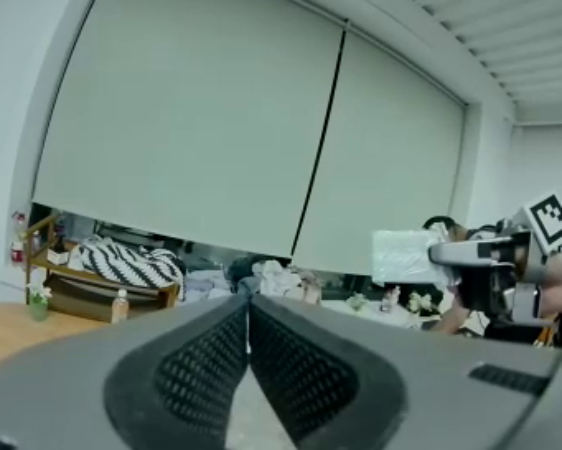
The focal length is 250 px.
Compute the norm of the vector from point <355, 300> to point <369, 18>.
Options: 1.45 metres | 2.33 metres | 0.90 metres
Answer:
2.33 metres
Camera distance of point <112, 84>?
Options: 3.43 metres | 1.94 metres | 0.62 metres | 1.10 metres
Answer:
1.10 metres
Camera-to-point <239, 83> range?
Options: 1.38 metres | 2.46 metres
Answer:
1.38 metres
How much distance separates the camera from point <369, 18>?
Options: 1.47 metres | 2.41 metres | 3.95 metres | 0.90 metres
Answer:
1.47 metres
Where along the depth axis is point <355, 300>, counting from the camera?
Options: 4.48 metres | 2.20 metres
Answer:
2.20 metres
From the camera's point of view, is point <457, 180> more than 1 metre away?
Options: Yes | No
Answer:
Yes
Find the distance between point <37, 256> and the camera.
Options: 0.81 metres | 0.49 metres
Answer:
0.81 metres
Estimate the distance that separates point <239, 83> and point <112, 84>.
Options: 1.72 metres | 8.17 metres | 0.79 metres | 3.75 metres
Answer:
0.79 metres
